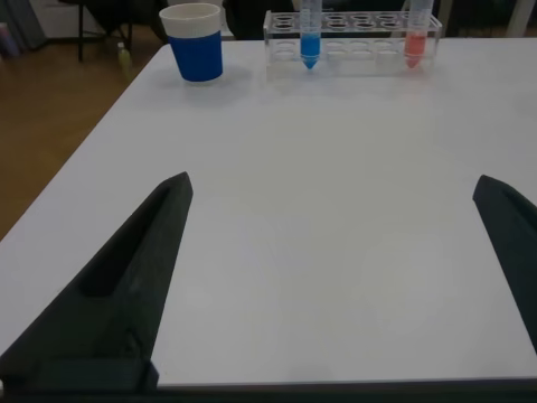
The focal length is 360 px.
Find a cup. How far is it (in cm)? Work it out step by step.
Pixel: (190, 20)
Edge pixels: (170, 45), (220, 41)
Apparent size = √((220 − 170)² + (45 − 41)²) = 50 px
Real size ≈ 6.5 cm
Depth = focal length × real size ÷ apparent size = 360 × 6.5 ÷ 50 = 46.8 cm
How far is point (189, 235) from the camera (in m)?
0.295
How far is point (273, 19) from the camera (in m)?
0.518
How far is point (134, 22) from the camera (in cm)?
256.5
